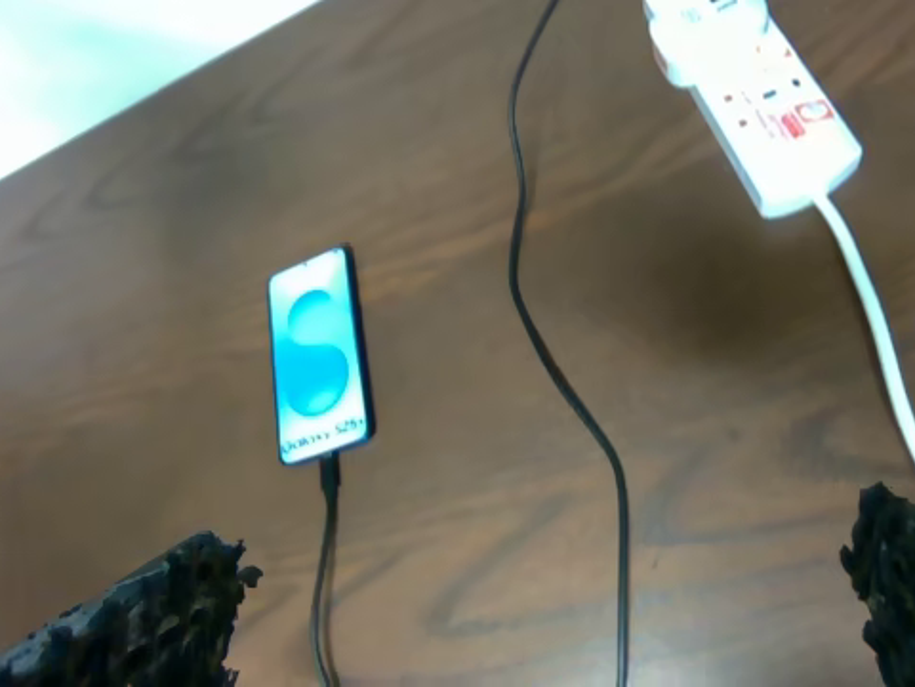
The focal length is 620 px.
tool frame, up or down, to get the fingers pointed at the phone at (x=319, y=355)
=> Down.
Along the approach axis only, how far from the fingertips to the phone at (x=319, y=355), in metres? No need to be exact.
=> 0.33 metres.
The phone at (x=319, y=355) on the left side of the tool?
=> Yep.
